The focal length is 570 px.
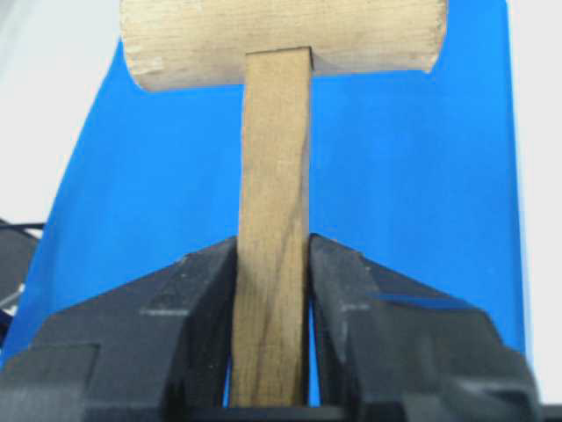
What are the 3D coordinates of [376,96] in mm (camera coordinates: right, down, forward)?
(65, -82, 377)

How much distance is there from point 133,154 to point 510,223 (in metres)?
0.26

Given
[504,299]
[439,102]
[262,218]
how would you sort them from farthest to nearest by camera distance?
[439,102] > [504,299] > [262,218]

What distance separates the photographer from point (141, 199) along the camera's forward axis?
38.6cm

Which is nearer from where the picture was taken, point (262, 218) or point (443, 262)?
point (262, 218)

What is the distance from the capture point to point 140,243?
0.37m

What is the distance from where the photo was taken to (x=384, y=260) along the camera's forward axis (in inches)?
12.54

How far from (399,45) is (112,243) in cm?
27.1

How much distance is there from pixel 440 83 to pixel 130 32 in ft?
0.86

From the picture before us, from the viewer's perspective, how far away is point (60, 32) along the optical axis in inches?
21.36

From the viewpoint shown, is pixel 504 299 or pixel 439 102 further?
pixel 439 102

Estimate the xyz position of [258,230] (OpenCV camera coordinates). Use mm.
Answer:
(-5, 3, 138)

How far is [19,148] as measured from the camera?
47.4cm

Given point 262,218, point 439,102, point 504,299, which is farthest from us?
point 439,102

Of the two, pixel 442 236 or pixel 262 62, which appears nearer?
pixel 262 62

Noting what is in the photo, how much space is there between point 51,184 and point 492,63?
1.090 ft

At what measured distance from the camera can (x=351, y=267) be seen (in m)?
0.11

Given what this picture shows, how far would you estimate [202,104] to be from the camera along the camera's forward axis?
41.7 centimetres

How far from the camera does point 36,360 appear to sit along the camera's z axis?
0.230 feet

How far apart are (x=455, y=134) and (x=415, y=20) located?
0.22 metres

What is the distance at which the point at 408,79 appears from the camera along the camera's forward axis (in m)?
0.38

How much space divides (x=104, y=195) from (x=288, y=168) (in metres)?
0.28

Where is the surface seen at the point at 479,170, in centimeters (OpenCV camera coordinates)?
(11.8, -2.9, 33.4)
